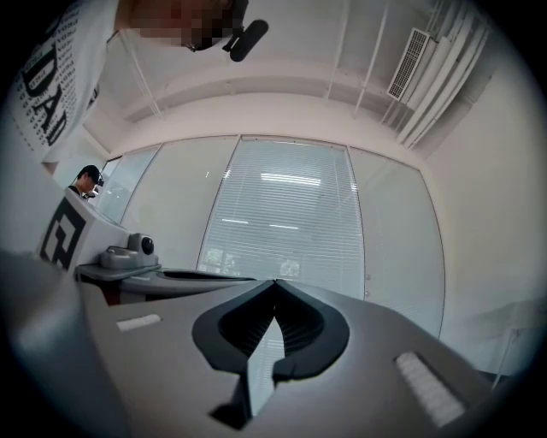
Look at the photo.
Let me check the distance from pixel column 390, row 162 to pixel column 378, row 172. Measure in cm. 34.3 centimeters
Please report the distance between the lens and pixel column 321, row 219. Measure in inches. 33.8 inches
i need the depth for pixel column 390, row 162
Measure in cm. 110.1 centimeters
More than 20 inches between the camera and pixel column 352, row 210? yes
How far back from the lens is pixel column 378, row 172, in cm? 103.4 centimeters
